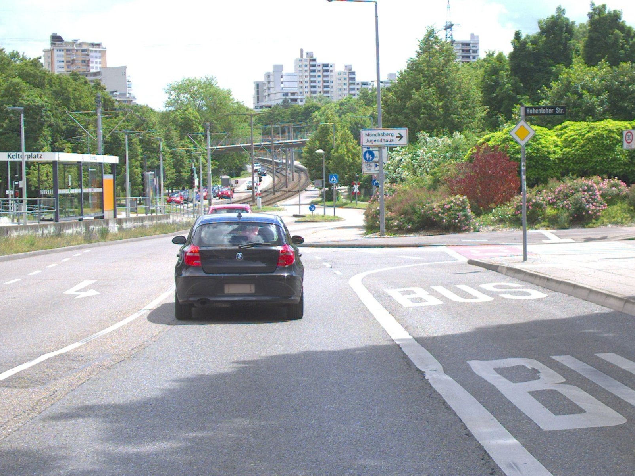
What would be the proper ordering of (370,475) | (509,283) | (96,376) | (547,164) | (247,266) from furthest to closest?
(547,164) → (509,283) → (247,266) → (96,376) → (370,475)

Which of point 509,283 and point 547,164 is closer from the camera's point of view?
point 509,283

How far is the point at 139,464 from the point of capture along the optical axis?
26.6 feet

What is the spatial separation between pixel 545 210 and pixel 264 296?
30158 millimetres

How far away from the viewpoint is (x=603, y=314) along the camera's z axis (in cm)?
1701

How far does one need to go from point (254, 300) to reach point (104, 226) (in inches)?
1520

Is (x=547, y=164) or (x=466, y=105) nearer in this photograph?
(x=547, y=164)

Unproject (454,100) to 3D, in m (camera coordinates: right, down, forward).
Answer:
(7.20, -7.20, 71.63)

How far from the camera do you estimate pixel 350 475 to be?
25.7 feet

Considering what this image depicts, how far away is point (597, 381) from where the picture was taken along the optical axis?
11367mm

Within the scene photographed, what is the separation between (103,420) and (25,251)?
87.7 ft

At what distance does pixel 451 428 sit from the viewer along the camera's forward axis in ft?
31.1

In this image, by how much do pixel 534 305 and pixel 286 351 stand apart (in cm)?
565

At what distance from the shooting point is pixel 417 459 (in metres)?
8.31

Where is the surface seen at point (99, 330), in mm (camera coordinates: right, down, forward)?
(-2632, 1112, 16420)

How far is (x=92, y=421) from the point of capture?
9.62 m

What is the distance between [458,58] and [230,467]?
66.2 m

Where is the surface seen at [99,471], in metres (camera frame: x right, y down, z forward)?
(-1.28, 1.36, 7.98)

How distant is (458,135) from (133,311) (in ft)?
166

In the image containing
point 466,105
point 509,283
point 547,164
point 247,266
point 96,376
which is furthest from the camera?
point 466,105

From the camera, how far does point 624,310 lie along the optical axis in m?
17.2

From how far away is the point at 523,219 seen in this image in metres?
46.0

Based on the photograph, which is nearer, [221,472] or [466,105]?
[221,472]
